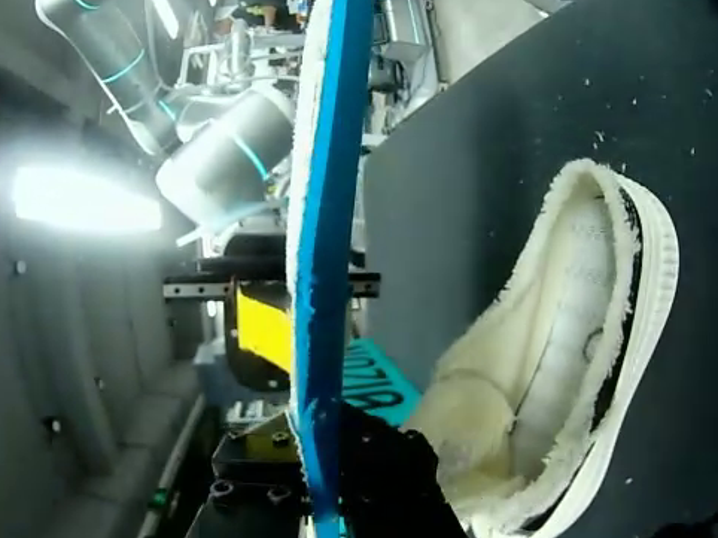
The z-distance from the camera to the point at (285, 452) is 8 cm.
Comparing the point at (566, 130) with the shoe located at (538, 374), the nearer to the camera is the point at (566, 130).
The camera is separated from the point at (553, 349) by 18 cm.
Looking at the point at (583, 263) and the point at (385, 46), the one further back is the point at (385, 46).
